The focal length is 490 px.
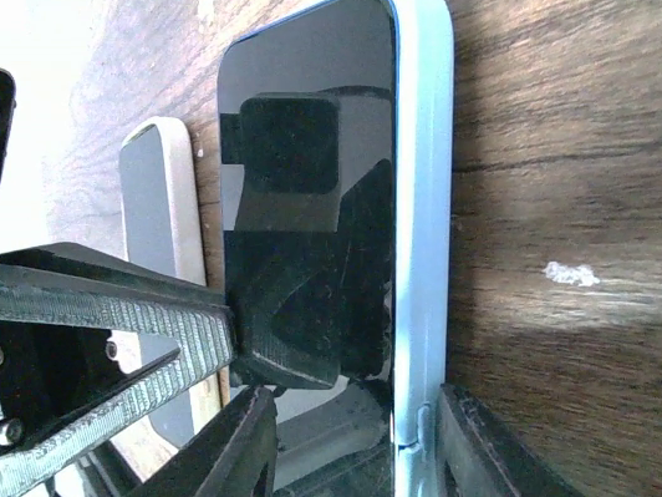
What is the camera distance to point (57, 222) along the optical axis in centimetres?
51.5

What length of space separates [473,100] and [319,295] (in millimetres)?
53

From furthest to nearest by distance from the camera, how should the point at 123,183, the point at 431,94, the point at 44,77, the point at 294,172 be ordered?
the point at 44,77 → the point at 123,183 → the point at 294,172 → the point at 431,94

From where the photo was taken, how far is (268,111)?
120 millimetres

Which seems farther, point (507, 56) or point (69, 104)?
point (69, 104)

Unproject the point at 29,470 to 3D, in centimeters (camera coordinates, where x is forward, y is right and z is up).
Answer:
(13.3, -8.1, -5.9)

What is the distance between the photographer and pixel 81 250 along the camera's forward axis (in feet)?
0.55

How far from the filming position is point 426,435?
0.307ft

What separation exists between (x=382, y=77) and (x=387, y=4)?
0.01 metres

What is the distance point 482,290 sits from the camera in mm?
96

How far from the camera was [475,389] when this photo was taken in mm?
100

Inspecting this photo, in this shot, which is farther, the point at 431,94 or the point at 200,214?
the point at 200,214

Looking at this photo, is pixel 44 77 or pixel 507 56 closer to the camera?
pixel 507 56

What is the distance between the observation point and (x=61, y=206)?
1.615 ft

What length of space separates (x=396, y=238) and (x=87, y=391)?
0.423 feet

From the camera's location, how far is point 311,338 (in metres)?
0.11

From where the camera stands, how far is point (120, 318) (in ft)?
0.44

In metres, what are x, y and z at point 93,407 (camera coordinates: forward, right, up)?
(0.138, -0.066, -0.045)

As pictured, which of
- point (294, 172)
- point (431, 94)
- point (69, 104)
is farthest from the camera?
point (69, 104)

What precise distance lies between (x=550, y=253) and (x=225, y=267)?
9.2 centimetres

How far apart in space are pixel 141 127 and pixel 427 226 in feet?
0.56

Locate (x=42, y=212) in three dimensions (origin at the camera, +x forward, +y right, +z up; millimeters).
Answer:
(640, -375, 47)
